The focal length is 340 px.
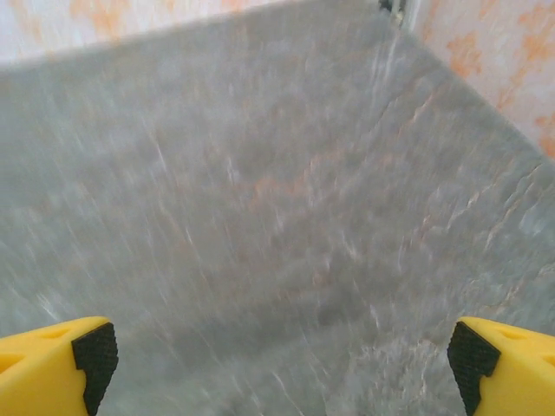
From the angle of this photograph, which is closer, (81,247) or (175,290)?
(175,290)

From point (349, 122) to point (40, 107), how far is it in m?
0.287

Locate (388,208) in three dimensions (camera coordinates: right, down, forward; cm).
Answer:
(7.2, 0.2, 22.9)

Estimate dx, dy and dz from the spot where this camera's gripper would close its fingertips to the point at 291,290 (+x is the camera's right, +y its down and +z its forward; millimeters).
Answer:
(6, 15, 107)

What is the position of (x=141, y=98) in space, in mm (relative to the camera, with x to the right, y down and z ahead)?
(-130, -100, 315)

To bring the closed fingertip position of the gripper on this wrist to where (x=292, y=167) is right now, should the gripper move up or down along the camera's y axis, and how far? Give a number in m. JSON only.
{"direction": "up", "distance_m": 0.063}

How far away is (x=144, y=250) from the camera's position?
222 millimetres

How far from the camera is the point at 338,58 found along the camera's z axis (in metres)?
0.333

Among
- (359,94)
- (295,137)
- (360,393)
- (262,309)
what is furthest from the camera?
(359,94)

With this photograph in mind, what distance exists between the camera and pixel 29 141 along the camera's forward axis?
0.950 feet

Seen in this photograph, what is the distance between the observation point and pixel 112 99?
0.317 metres

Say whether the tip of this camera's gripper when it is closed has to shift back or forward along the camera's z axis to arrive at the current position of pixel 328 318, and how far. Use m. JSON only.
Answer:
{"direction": "forward", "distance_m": 0.096}

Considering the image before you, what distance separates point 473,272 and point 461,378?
13.1 centimetres

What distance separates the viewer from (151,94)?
317mm

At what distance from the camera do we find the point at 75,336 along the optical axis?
0.077m

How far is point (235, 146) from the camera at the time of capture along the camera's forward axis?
271mm

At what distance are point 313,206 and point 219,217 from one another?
6.5 centimetres

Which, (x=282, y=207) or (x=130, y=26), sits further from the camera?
(x=130, y=26)

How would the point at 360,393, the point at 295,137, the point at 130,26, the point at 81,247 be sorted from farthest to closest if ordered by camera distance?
the point at 130,26 → the point at 295,137 → the point at 81,247 → the point at 360,393

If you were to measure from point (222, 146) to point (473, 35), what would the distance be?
29.1 cm

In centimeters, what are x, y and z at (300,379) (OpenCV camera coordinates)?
(1.0, 8.9, 17.3)

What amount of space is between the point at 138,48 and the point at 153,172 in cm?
19.1

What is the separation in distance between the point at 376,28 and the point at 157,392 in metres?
0.382

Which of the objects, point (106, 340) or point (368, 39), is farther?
point (368, 39)

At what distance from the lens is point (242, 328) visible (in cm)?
18.9

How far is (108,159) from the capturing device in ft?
0.891

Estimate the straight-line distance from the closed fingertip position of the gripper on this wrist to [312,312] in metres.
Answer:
0.104
